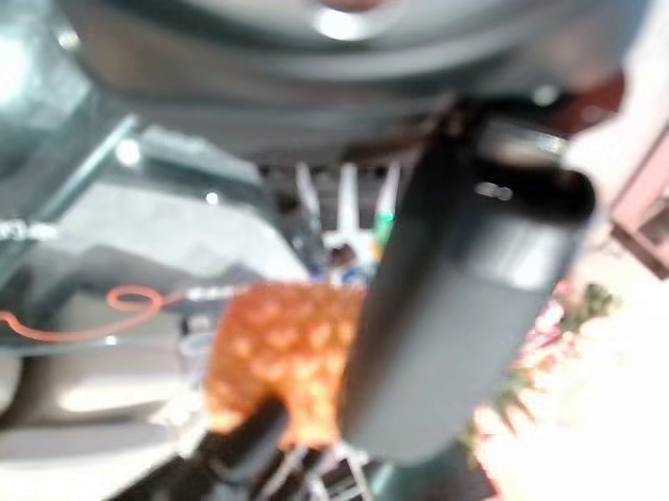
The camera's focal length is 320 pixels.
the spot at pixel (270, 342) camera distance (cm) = 12.3
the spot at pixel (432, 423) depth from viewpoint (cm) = 8.2
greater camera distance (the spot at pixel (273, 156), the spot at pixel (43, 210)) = spot at pixel (43, 210)
